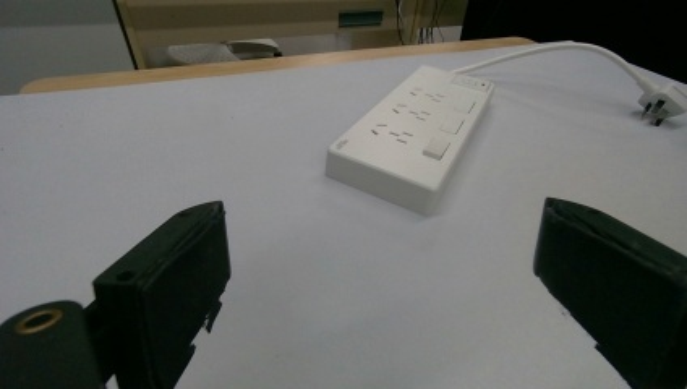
Prompt: Checking: how far is the strip at column 410, row 138 from my camera right now? Measure in cm. Leave out the unit.
Response: 28

Prompt: Tell me the distance between the spot at column 448, row 102 and the strip at column 410, row 138. Measure in cm. Leave out the unit.
Response: 8

Prompt: how far away is the spot at column 548, row 102 from the spot at column 567, row 276
Measure in cm. Leave out the unit.
Response: 40

Prompt: Find the distance between the spot at column 548, row 102 and the camera. Measure in cm. Leave out the unit.
Response: 41

Prompt: Tell me the distance between the camera and the spot at column 55, row 170. Measure in cm. Leave out the unit.
Response: 26

Prompt: If I'm looking through this camera, how far away is the spot at column 114, row 78? Measure in cm. Leave out the unit.
Response: 43

Prompt: Seen from the camera, which is farther off, the spot at column 567, row 276 or the spot at column 68, row 279?
Response: spot at column 68, row 279

Prompt: How far away from the viewer does the spot at column 177, row 268 sit? Measure in cm. Leave out the unit.
Response: 7

